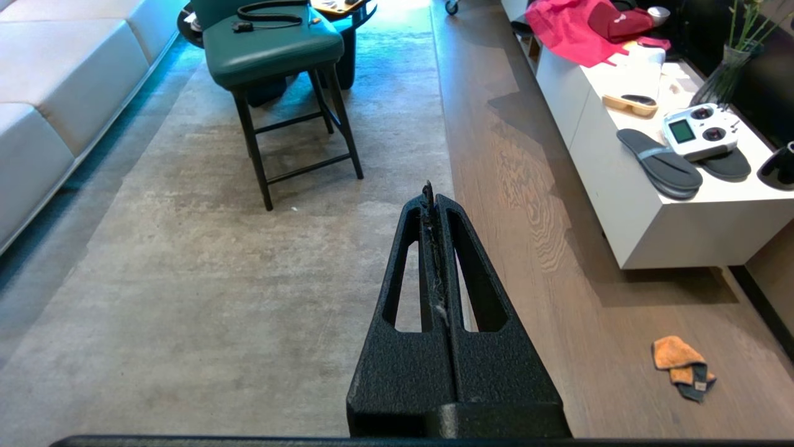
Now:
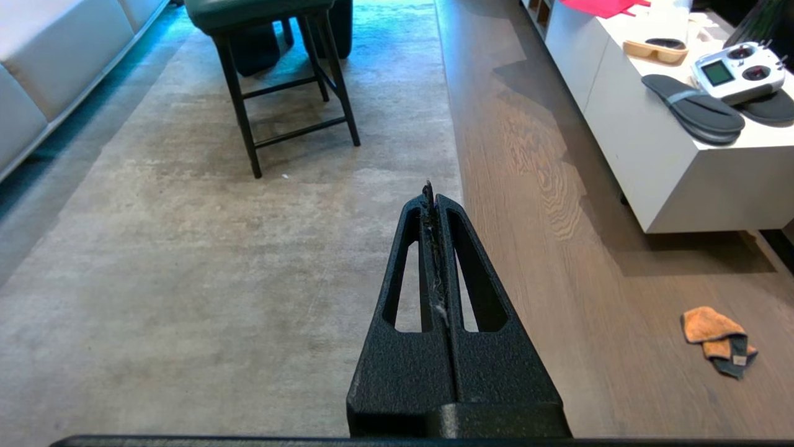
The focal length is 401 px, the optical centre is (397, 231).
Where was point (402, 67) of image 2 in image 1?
[402, 98]
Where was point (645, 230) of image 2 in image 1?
[621, 266]
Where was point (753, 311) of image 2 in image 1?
[716, 340]
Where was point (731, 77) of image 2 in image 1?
[693, 136]
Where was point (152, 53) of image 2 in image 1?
[165, 82]
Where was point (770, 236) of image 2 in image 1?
[735, 270]
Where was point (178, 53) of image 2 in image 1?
[190, 82]
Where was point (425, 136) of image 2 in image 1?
[423, 170]
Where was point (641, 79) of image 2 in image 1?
[617, 133]
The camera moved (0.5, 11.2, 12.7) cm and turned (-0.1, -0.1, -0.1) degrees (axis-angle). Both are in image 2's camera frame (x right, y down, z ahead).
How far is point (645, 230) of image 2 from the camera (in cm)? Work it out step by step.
In image 1: (621, 266)
Lens distortion: small
With the camera's turn undone = (621, 266) rotated by (0.1, 0.1, 0.1) degrees = (622, 266)
Disparity in y = 266 - 230 = 36 px
Pixels from centre = 266 - 231 = 35 px
Depth = (focal length * move down - pixels from centre * move ahead) / disparity = (401 * 11.2 - 35 * 12.7) / 36 = (4491.2 - 444.5) / 36 = 4046.7 / 36 = 112.4 cm
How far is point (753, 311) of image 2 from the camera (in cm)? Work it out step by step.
In image 1: (716, 340)
Lens distortion: small
With the camera's turn undone = (716, 340) rotated by (0.1, 0.1, 0.1) degrees = (717, 340)
Disparity in x = 717 - 753 = -36 px
Pixels from centre = 717 - 397 = 320 px
Depth = (focal length * move right - pixels from centre * move ahead) / disparity = (401 * 0.5 - 320 * 12.7) / (-36) = (200.5 - 4064) / (-36) = -3863.5 / (-36) = 107.3 cm
